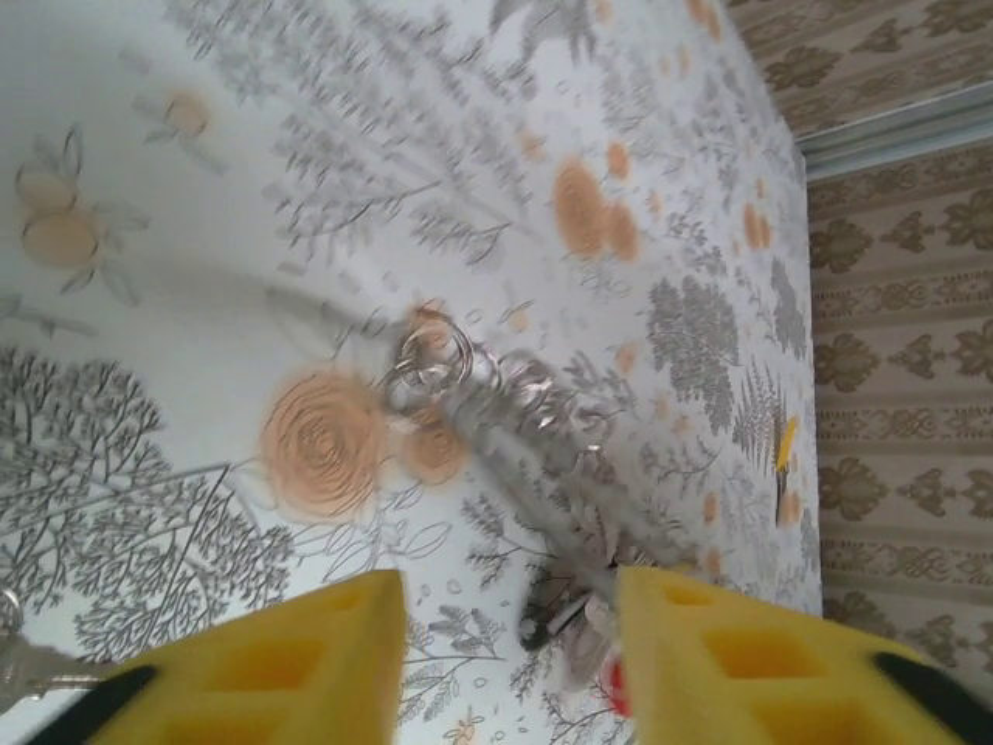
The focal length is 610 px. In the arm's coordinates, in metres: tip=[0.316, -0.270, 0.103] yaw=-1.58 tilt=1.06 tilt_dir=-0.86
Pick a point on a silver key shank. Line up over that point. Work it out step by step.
Silver key shank: pixel (28, 668)
Going straight down, the gripper lands at: (232, 555)
Error right in the image ≈ -0.038 m
Error up in the image ≈ -0.016 m
Image right, in the arm's axes = (cos(yaw), sin(yaw)) = (cos(-1.58), sin(-1.58)) = (-0.009, -1.000)
Image up, in the arm's axes = (-sin(yaw), cos(yaw)) = (1.000, -0.009)
Move = error right × image right + error up × image up = -0.038 × (-0.009, -1.000) + (-0.016) × (1.000, -0.009) = (-0.016, 0.038) m
Goal = tip + move = (0.316, -0.270) + (-0.016, 0.038) = (0.300, -0.232) m
Distance to move = √((-0.016)² + 0.038²) = 0.041 m
Lined up to begin with (within 0.02 m)? 0.041 ≥ 0.02, so no
